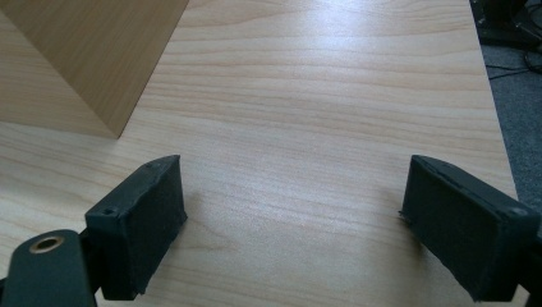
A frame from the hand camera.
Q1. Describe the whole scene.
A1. The view looks down past two dark gripper fingers at a light wood-grain tabletop. The corner of a wood-coloured object shows at the upper left, and the space between the fingers is empty. Beyond the table's right edge there is a dark floor with some black cables and equipment.

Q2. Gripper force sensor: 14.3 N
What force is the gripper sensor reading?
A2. It reads 14.3 N.

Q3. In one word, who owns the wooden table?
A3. Unknown

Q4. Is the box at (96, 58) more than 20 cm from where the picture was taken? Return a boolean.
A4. False

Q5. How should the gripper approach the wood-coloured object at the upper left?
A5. Move in slowly and avoid knocking its sharp corner, since only part of it is in view.

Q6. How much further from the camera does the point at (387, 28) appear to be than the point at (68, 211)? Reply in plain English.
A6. Around 4.9 cm, I think.

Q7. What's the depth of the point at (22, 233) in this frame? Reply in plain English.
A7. That's 9.7 cm.

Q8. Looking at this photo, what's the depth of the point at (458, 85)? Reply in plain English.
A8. It's roughly 13.0 cm from the lens.

